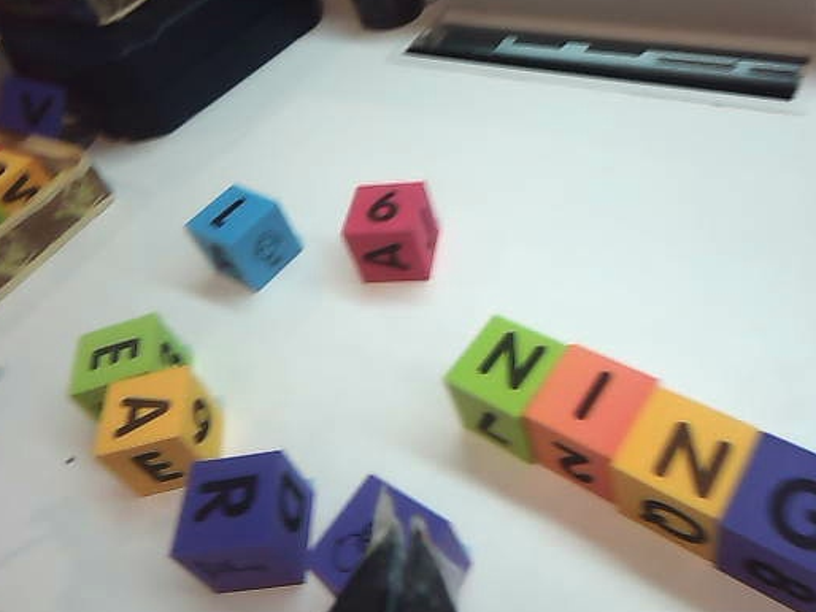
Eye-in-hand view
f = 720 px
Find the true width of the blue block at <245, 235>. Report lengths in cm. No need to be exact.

Around 6 centimeters.

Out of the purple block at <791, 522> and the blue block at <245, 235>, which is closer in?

The purple block.

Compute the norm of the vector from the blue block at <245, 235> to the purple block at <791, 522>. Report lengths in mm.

Around 384 millimeters.

